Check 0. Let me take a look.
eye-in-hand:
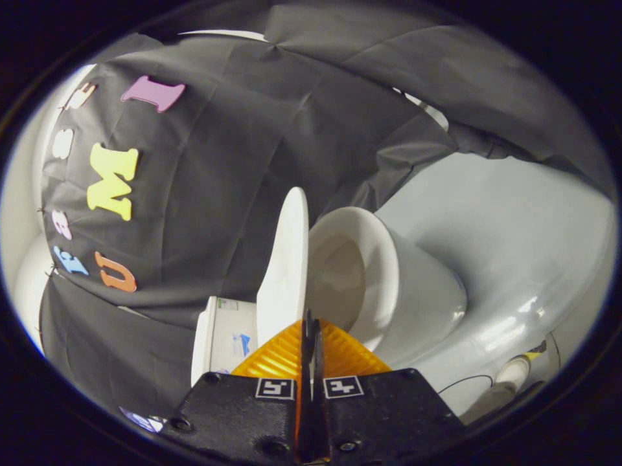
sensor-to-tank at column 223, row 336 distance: 0.467 metres
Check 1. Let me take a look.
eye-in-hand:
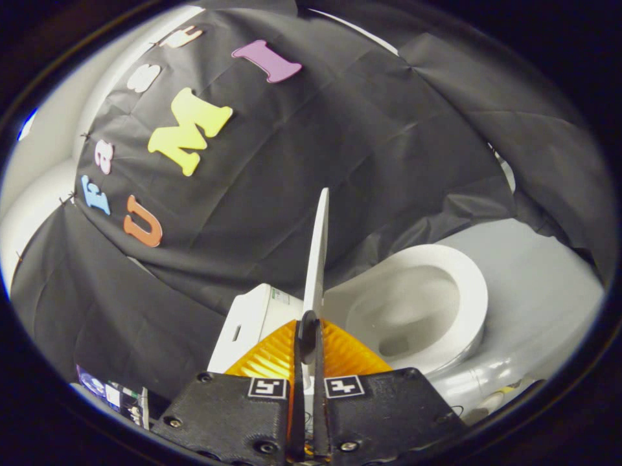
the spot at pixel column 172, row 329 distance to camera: 1.027 metres
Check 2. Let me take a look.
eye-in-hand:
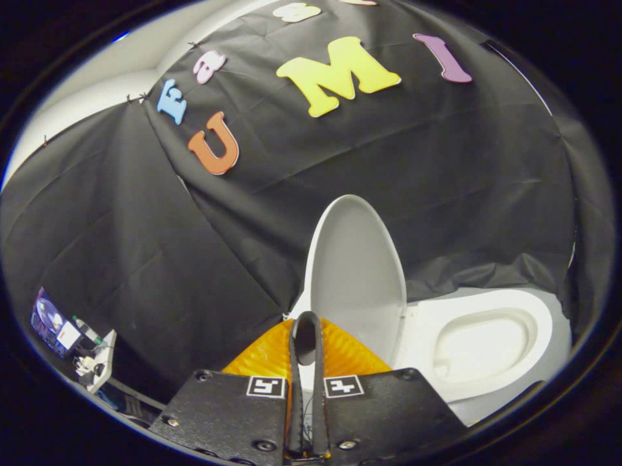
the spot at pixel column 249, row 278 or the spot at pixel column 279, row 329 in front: the spot at pixel column 279, row 329
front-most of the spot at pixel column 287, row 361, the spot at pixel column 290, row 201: the spot at pixel column 287, row 361
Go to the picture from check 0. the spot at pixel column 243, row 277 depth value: 1.205 metres
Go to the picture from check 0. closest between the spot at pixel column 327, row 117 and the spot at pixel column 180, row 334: the spot at pixel column 327, row 117
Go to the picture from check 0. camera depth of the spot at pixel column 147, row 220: 0.813 metres
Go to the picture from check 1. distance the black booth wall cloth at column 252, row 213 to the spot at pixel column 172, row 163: 0.518 metres
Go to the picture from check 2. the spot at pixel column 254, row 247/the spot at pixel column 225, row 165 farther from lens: the spot at pixel column 254, row 247
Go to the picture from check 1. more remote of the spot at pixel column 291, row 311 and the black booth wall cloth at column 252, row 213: the black booth wall cloth at column 252, row 213
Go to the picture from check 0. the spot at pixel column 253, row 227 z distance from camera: 1.038 metres
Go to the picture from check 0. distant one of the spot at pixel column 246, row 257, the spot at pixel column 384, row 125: the spot at pixel column 246, row 257
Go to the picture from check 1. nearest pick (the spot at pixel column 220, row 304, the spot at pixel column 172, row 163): the spot at pixel column 172, row 163
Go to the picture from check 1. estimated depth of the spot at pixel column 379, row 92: 0.610 metres
